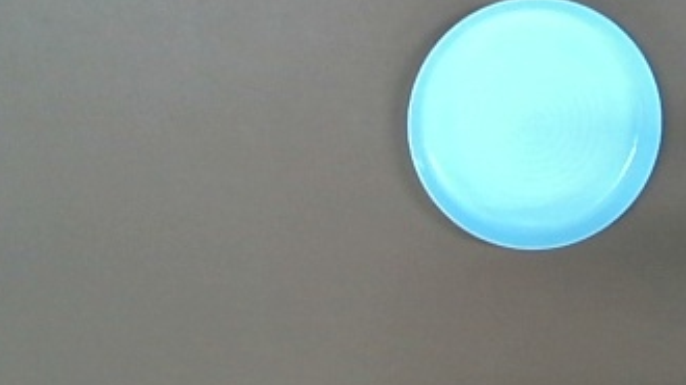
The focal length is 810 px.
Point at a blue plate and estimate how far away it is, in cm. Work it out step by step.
Position in the image: (535, 105)
Endpoints: (408, 122), (662, 122)
Span in the image = 662 - 408 = 254 px
True span ~ 18.6 cm
Depth = focal length * true span / span in the image = 810 * 18.6 / 254 = 59.3 cm
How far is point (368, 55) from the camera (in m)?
0.604
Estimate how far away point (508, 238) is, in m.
0.606
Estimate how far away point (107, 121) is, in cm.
60.8
